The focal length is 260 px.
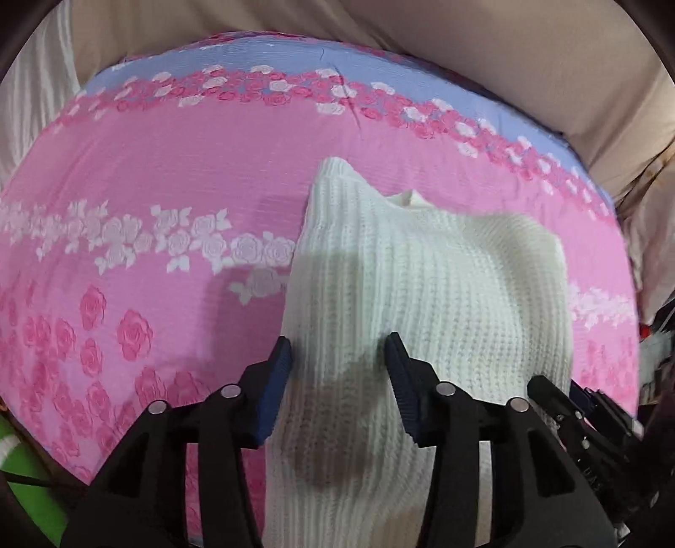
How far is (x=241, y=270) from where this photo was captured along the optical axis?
189 mm

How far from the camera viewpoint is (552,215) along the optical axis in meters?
0.30

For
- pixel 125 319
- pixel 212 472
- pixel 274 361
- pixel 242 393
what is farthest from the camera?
pixel 125 319

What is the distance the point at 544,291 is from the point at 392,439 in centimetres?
13.7

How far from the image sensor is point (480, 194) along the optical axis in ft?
0.89

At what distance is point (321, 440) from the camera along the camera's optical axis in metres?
0.10

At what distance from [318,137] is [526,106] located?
1.743ft

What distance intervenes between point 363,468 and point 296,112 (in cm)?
33.8

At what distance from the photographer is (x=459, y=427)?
0.06 m

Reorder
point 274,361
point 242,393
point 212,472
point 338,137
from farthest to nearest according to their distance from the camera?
point 338,137
point 274,361
point 242,393
point 212,472

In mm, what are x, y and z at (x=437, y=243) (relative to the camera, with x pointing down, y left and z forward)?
(-20, -63, 153)

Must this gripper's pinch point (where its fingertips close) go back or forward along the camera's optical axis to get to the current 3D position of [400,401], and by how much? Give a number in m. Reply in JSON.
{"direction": "back", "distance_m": 0.043}

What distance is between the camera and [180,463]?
0.170 feet

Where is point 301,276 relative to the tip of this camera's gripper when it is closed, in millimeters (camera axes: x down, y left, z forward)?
(-34, 18, 3)

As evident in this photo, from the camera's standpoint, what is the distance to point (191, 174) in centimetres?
21.3

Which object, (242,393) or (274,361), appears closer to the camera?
(242,393)

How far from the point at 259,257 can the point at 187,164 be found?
13.7 centimetres

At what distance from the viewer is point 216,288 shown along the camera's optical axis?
18.0cm

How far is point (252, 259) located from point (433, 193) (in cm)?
19.4

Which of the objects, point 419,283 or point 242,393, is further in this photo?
point 419,283

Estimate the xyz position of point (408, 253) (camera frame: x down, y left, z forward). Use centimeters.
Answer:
(-1.1, -3.8, 13.4)

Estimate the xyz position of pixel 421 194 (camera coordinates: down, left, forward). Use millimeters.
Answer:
(-83, -88, 249)

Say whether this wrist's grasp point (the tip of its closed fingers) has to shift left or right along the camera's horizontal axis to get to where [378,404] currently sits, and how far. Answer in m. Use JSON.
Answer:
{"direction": "right", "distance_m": 0.019}

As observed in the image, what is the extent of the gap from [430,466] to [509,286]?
0.407 feet

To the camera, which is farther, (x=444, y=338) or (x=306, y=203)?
(x=306, y=203)

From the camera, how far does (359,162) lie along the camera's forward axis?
0.25m

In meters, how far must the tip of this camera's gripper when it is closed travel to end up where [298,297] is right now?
0.03
